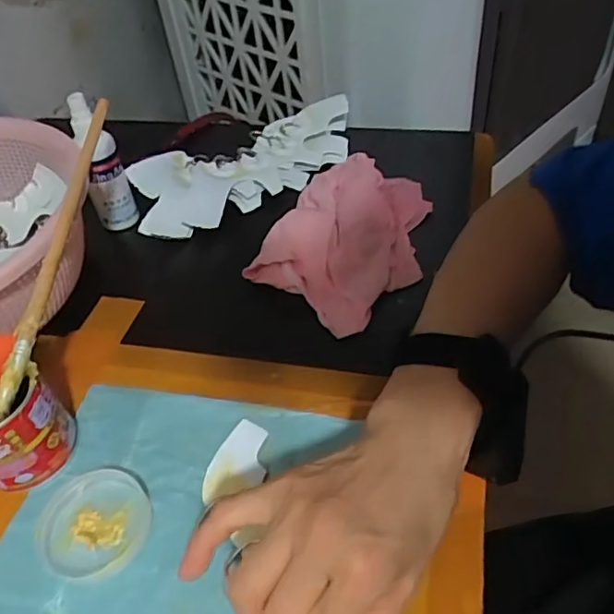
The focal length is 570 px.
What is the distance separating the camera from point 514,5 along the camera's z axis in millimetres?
714

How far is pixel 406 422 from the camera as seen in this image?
0.980 feet

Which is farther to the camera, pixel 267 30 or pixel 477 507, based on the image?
pixel 267 30

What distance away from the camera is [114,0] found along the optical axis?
87.0cm

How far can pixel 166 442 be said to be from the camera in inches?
15.40

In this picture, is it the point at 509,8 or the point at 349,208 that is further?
the point at 509,8

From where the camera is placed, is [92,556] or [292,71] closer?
[92,556]

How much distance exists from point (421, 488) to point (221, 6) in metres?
0.74

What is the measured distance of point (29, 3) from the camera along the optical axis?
0.75m

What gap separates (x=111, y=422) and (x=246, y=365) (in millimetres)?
105

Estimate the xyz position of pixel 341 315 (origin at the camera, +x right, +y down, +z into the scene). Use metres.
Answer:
(0.027, 0.007, 0.449)

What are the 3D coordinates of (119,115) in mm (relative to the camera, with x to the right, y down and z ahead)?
(-318, -324, 961)

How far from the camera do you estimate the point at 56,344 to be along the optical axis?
471 mm

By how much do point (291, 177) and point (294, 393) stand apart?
0.26m

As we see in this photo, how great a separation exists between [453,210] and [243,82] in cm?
40.1

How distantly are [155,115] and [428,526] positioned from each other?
0.90m

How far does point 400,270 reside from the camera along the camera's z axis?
1.568 ft

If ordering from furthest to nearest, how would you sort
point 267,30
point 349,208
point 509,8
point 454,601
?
1. point 267,30
2. point 509,8
3. point 349,208
4. point 454,601

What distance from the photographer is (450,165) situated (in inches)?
26.15

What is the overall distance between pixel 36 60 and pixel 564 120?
870 mm

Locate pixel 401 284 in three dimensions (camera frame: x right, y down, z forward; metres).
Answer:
(0.078, -0.018, 0.472)

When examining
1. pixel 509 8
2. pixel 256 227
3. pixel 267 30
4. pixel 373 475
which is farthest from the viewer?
pixel 267 30

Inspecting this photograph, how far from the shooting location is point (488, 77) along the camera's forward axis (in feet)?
2.50
